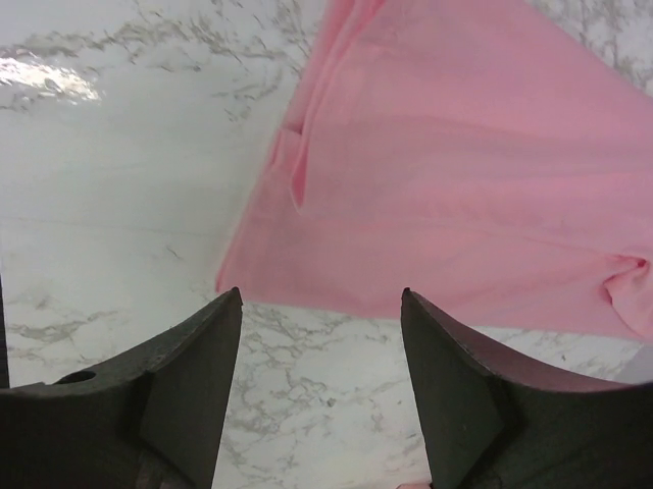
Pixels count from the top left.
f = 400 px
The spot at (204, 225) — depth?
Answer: 21.7 cm
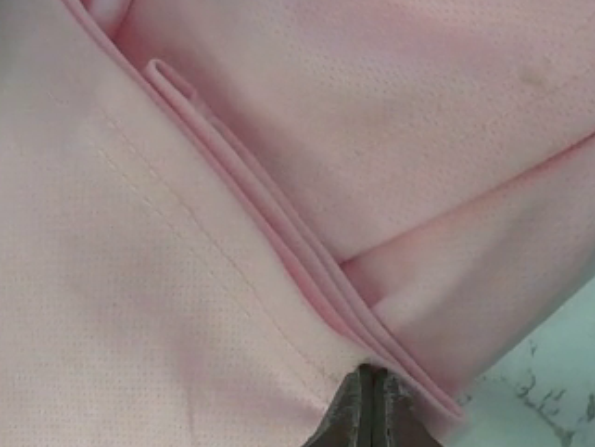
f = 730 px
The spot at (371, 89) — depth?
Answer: 13.9 cm
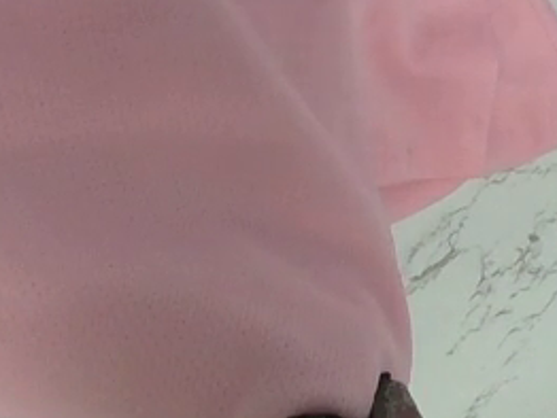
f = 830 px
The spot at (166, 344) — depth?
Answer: 14.0 cm
